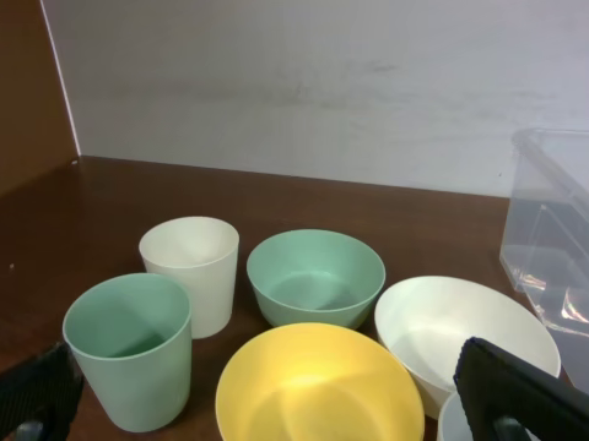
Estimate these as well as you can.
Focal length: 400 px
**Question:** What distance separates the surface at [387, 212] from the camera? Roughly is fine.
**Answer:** about 54 cm

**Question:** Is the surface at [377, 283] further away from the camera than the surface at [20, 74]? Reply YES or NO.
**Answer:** NO

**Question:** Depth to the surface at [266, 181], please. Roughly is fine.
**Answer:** about 63 cm

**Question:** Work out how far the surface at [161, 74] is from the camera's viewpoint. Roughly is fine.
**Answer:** about 62 cm

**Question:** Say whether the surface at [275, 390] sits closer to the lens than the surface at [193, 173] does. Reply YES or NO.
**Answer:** YES

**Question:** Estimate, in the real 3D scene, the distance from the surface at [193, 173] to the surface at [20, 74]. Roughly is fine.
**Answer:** about 30 cm

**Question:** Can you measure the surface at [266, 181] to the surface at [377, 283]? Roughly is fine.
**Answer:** about 33 cm

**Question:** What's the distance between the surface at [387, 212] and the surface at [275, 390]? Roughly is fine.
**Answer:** about 32 cm

